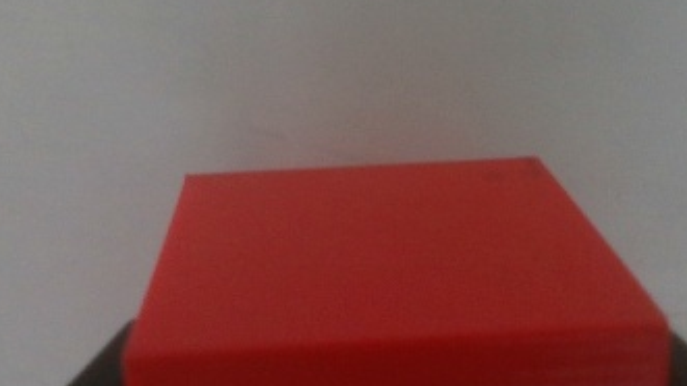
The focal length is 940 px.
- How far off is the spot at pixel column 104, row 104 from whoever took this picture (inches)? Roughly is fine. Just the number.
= 6
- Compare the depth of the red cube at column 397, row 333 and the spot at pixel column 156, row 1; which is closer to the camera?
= red cube at column 397, row 333
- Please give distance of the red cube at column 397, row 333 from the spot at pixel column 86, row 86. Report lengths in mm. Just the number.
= 77
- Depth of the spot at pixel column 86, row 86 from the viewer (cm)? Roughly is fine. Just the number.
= 15
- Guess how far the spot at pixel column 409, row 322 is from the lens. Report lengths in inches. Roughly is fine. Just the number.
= 4
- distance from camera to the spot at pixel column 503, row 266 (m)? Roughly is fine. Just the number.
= 0.11
